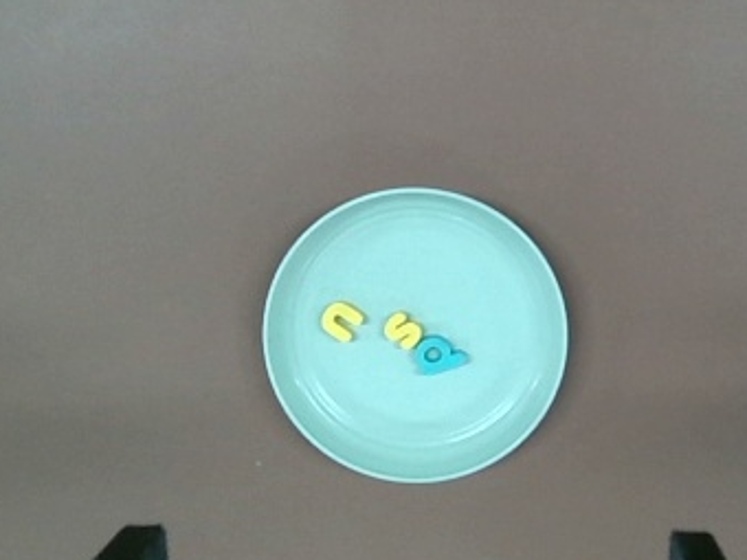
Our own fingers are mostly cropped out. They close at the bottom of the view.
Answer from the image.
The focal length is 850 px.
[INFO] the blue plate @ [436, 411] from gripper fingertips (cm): 42.3
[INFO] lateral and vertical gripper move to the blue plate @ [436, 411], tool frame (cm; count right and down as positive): -1.7, 10.5
